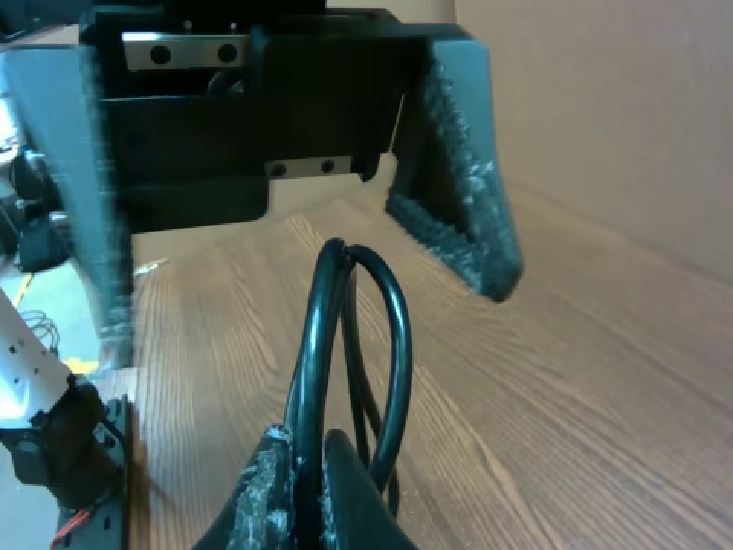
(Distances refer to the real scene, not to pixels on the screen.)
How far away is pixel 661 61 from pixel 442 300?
0.394 meters

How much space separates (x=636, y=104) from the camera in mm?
679

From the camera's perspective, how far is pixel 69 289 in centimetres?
317.2

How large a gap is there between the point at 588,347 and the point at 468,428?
18.1 cm

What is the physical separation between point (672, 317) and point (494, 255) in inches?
22.81

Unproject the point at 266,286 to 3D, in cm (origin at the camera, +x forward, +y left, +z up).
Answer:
(84.7, 17.4, -2.0)

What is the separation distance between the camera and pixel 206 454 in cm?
55.7

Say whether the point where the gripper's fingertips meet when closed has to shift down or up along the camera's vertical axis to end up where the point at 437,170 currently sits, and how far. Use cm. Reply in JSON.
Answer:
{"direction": "up", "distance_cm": 6.7}

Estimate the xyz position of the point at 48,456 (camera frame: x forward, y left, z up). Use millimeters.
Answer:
(431, 295, -168)

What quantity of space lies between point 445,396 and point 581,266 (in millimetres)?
304

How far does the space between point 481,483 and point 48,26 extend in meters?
0.476

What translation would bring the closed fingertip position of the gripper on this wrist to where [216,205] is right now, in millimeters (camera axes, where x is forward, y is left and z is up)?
(80, 45, 59)

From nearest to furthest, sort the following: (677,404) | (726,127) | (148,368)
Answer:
1. (677,404)
2. (726,127)
3. (148,368)

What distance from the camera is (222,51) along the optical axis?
5.88 inches

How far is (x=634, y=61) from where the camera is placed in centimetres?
66.0

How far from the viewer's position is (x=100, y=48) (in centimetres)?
13.5

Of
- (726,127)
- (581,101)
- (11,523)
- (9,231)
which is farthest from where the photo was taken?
(9,231)

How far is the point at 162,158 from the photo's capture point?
0.158 meters

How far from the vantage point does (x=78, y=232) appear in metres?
0.105

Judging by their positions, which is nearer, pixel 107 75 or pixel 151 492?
pixel 107 75

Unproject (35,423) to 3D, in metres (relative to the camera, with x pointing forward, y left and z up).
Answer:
(0.415, 0.296, -0.134)

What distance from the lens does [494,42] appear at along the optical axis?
0.907m

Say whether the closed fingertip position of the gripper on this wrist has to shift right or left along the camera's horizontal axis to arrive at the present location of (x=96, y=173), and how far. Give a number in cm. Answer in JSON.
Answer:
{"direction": "left", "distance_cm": 5.2}

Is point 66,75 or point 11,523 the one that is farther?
point 11,523

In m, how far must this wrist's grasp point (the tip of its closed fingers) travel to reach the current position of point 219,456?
0.514

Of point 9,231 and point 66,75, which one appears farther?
point 9,231

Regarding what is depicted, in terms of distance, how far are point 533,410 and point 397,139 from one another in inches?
16.88
